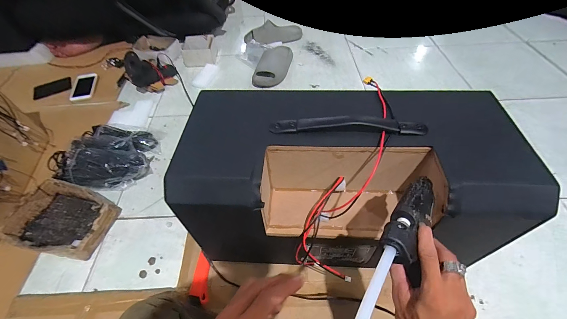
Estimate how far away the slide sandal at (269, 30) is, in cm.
126.0
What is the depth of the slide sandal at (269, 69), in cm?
109.4
